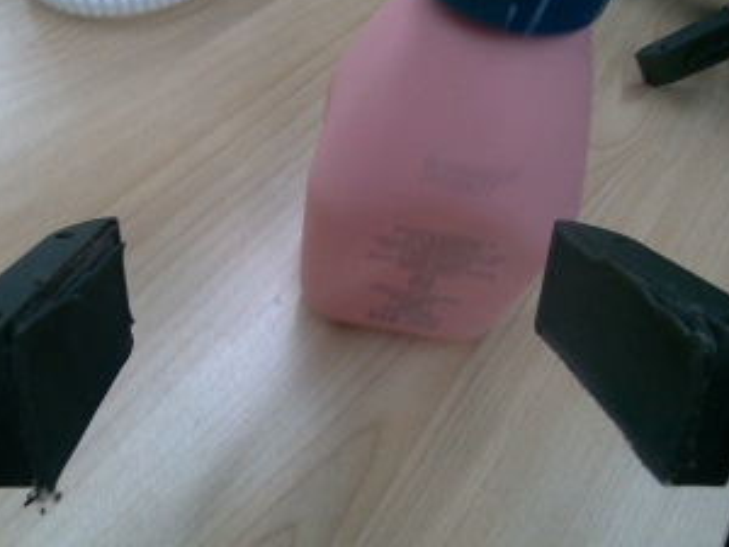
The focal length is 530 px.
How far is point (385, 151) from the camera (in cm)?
11.6
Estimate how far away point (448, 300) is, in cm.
15.5
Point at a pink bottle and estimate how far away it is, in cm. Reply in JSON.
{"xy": [448, 195], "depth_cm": 11.8}
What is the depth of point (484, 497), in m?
0.160
